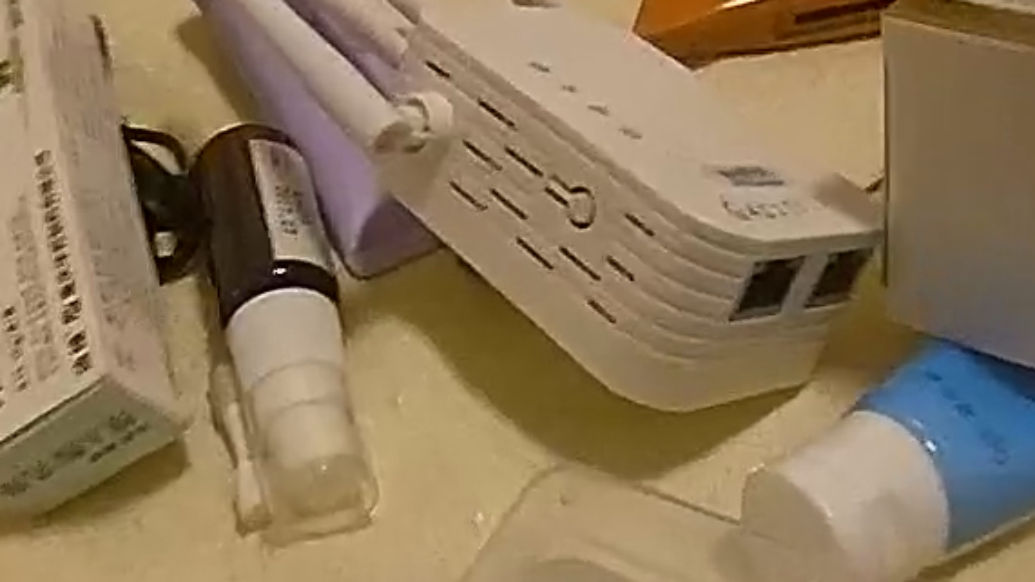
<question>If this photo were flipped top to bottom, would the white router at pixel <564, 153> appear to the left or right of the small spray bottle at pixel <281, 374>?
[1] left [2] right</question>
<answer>2</answer>
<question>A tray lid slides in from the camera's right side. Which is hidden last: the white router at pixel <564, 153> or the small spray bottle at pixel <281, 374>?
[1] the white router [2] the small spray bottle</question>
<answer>2</answer>
